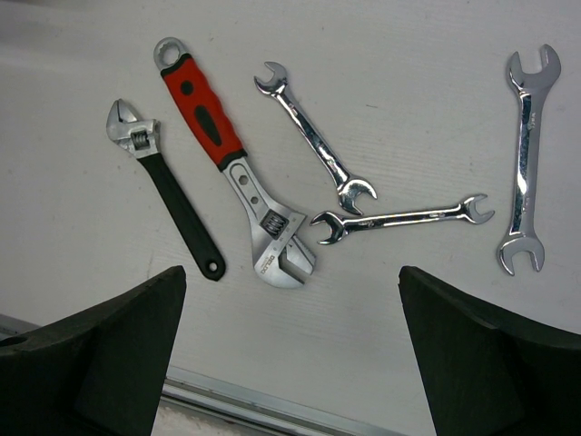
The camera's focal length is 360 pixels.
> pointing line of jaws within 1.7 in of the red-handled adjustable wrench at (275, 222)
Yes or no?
No
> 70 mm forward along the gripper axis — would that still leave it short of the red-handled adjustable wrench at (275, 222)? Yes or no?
Yes
